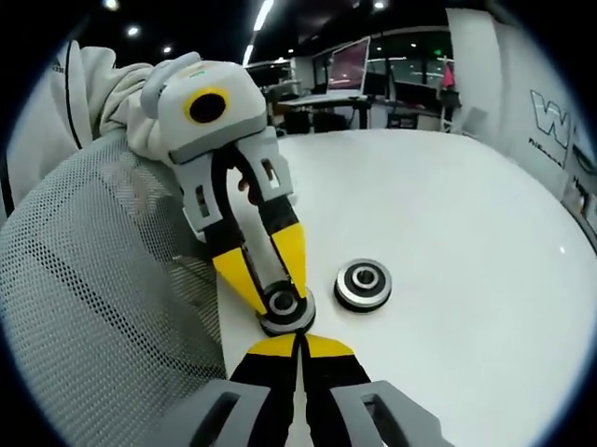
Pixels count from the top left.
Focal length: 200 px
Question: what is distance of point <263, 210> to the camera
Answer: 12.7cm.

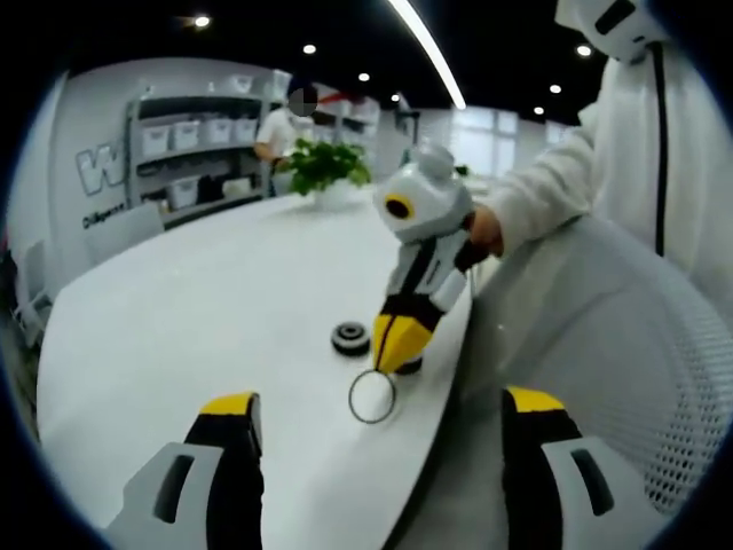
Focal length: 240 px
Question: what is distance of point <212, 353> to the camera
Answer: 23.7cm.

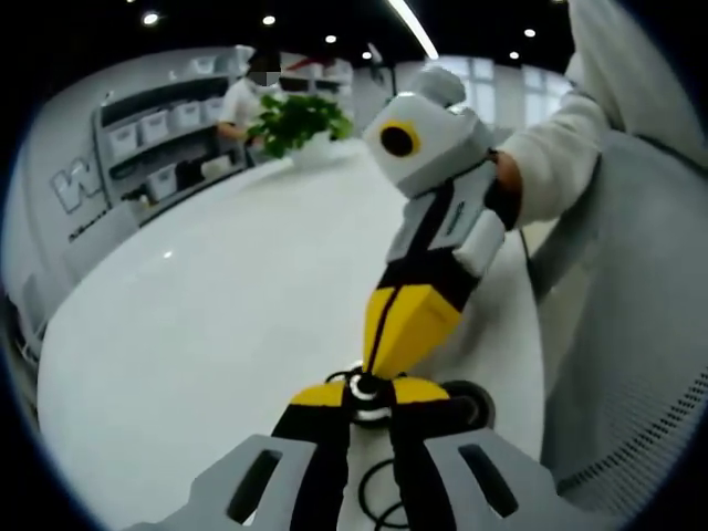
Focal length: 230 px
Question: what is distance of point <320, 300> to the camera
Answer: 21.3cm.

